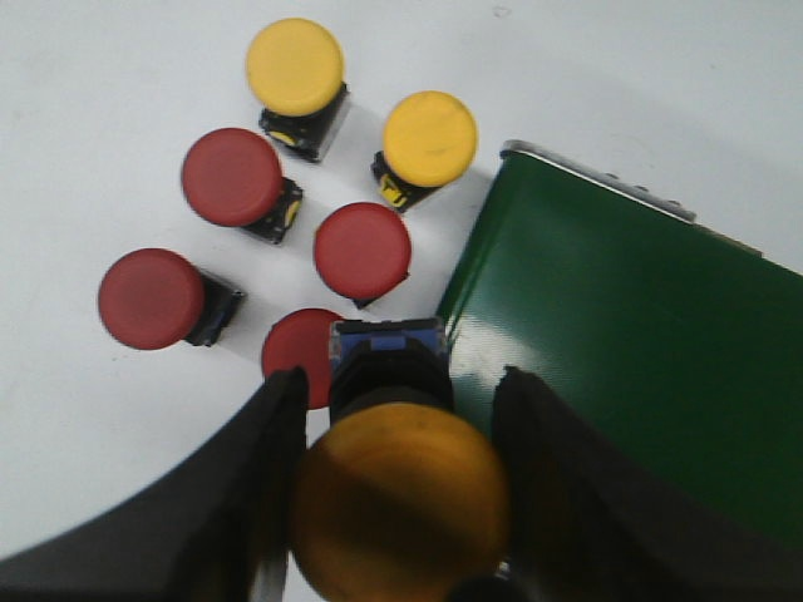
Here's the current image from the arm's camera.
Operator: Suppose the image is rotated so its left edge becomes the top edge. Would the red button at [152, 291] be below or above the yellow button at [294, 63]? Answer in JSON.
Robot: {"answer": "above"}
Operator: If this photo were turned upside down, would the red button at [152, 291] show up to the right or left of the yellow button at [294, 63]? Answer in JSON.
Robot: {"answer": "right"}
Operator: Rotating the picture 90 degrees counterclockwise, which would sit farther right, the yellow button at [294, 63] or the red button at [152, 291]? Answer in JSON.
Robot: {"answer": "the red button"}
